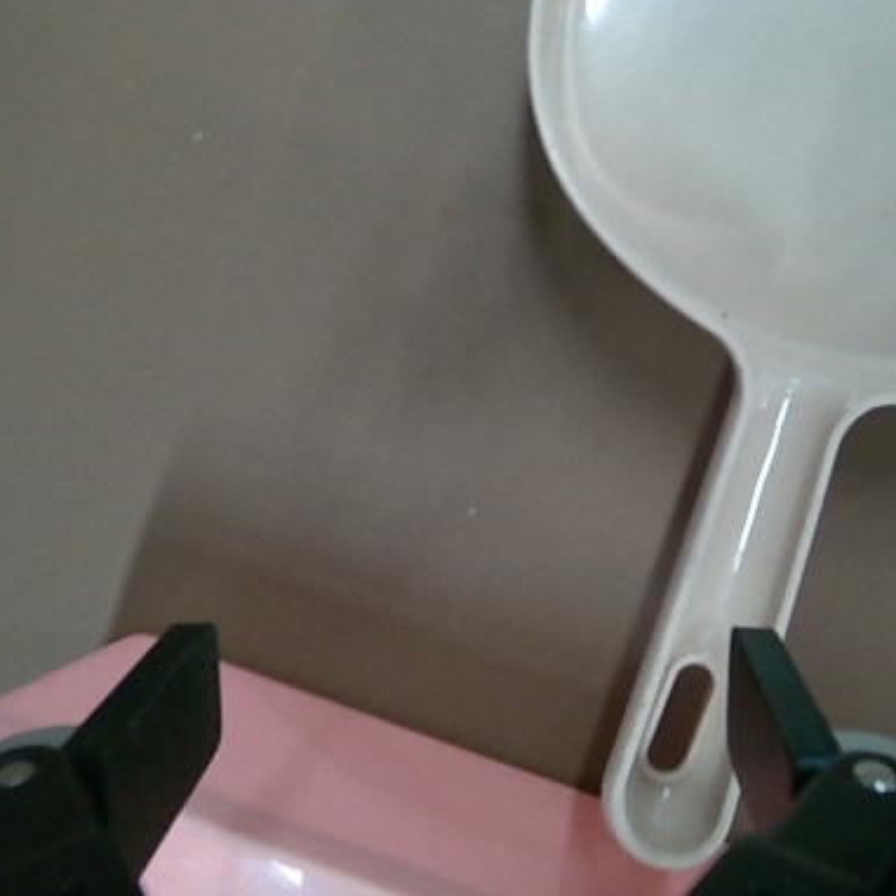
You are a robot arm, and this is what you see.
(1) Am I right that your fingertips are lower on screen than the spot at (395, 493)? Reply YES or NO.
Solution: YES
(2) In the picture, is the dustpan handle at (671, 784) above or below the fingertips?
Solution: below
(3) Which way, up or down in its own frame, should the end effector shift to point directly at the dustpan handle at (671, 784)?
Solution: down
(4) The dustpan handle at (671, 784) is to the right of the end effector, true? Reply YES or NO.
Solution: YES
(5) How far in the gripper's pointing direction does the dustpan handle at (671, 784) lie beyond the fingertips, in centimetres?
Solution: 6.1
